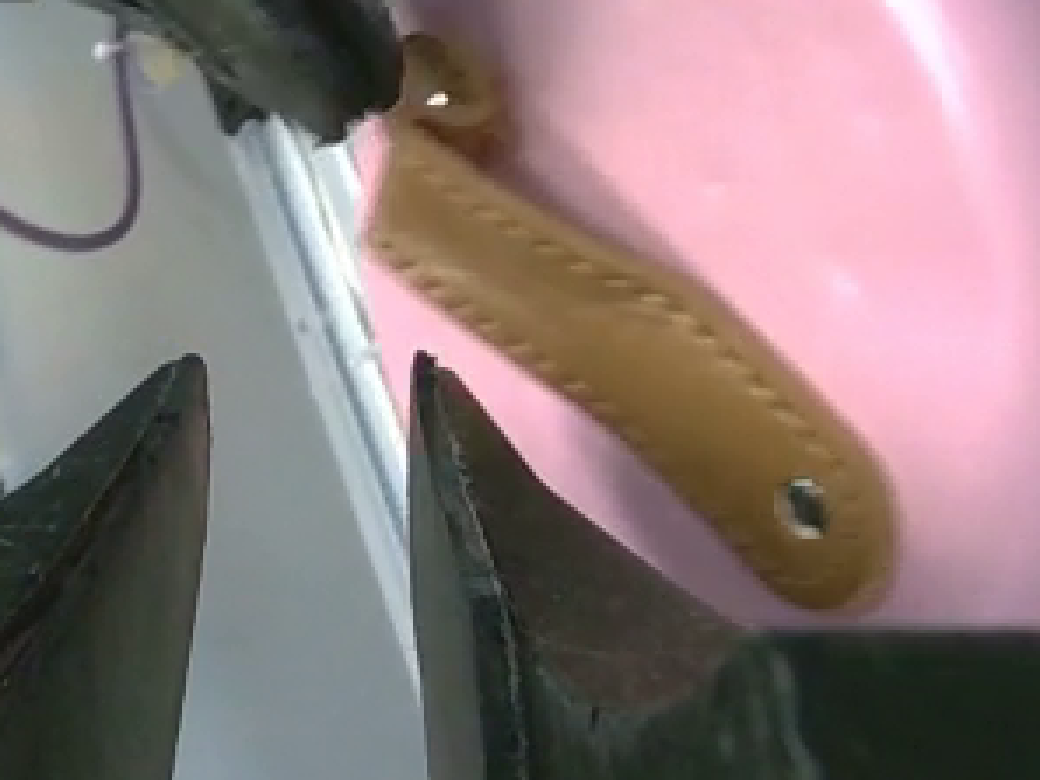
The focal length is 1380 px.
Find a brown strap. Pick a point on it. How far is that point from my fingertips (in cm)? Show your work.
Where the fingertips would meet: pixel (302, 394), depth: about 14.9 cm
Brown strap: pixel (642, 344), depth: about 13.6 cm
Ahead = object depth - fingertip depth = 13.6 - 14.9 = -1.3 cm
Right of the fingertips: about 3.4 cm
Down from the fingertips: about -0.6 cm
Straight-line distance = sqrt(ahead^2 + right^2 + down^2) = sqrt((-1.3)^2 + 3.4^2 + (-0.6)^2) = 3.7 cm
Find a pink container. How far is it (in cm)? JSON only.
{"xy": [1038, 124], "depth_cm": 11.0}
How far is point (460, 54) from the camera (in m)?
0.158
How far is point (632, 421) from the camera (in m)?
0.140
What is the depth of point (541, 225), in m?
0.142
